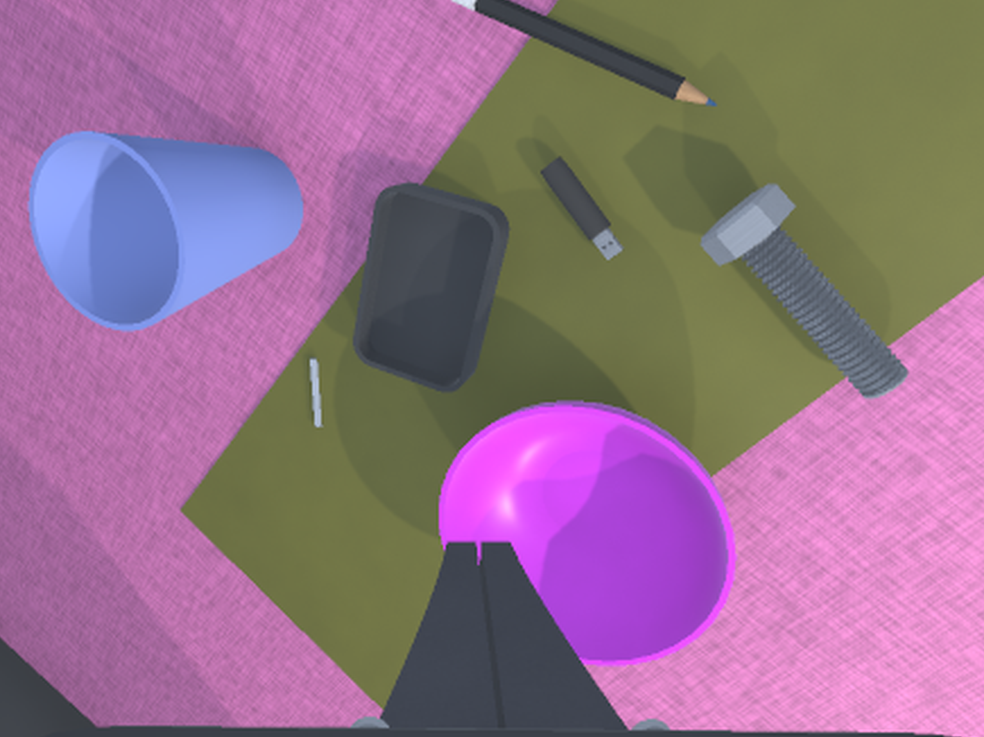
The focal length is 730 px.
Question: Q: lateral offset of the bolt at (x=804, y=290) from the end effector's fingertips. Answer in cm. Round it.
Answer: Approximately 14cm right.

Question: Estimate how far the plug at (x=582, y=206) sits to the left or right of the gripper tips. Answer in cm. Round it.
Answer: About 6cm right.

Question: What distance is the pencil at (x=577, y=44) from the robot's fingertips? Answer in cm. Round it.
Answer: 25cm, roughly.

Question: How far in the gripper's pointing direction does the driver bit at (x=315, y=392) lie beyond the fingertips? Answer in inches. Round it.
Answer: Around 11in forward.

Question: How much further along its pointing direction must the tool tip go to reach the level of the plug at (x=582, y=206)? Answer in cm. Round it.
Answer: Approx. 21cm.

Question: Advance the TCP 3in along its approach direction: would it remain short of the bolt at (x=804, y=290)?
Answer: Yes.

